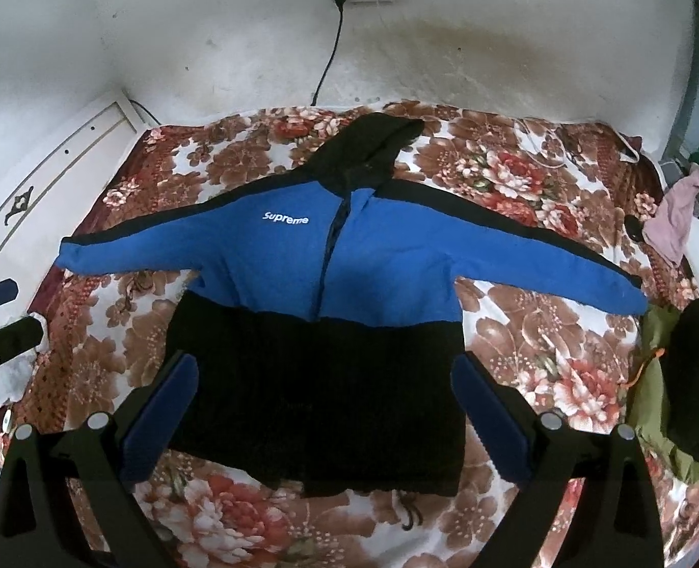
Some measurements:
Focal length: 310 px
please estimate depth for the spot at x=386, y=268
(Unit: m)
0.557
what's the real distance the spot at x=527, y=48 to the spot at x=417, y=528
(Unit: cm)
112.8
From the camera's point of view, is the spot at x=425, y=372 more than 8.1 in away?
yep
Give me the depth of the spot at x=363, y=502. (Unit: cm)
34.4
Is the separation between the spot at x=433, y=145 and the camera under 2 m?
yep
